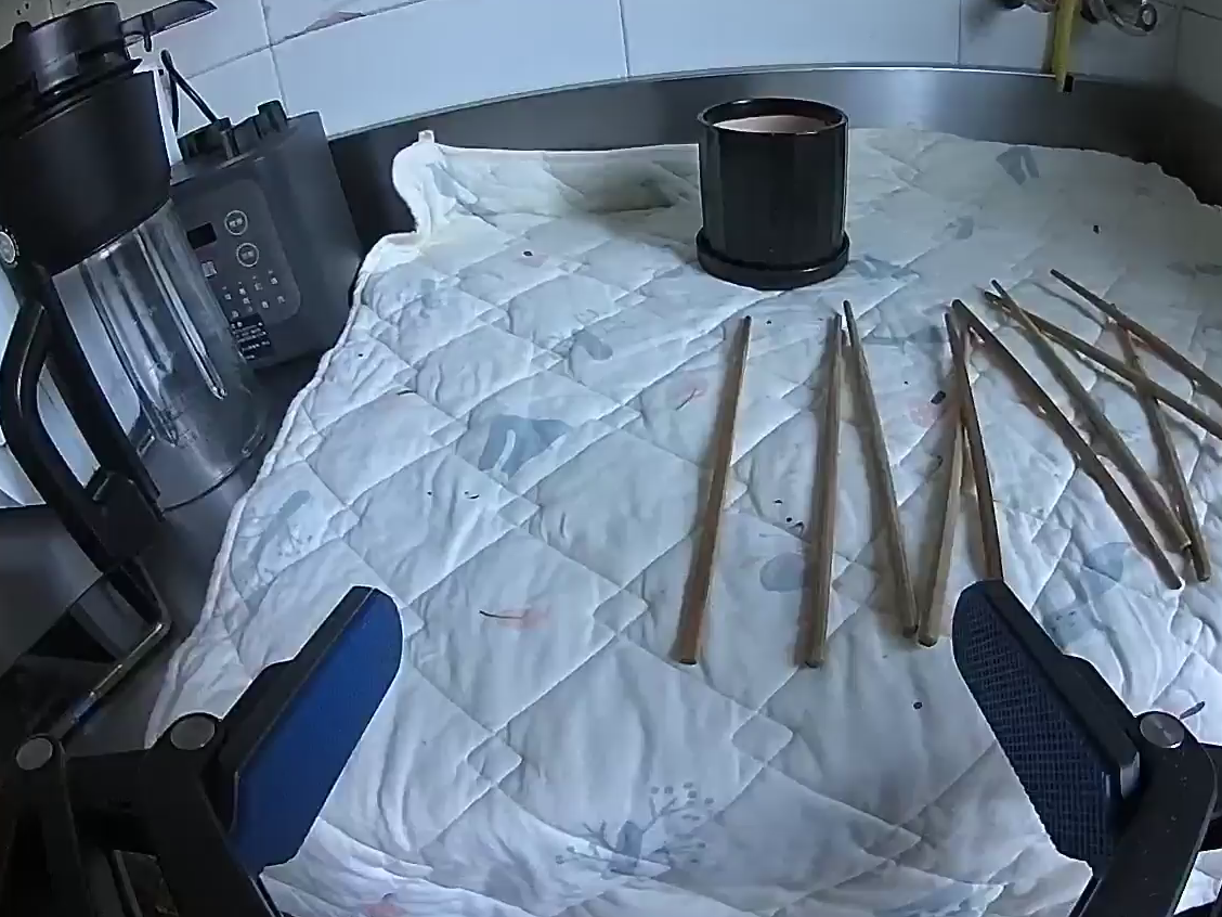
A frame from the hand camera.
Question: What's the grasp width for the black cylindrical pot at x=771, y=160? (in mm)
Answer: 99 millimeters

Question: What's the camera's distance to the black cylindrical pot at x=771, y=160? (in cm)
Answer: 40.2 centimeters

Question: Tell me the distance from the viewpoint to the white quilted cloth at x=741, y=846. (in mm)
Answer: 185 millimeters

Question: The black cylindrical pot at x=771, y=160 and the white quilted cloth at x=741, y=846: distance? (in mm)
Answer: 372 millimeters

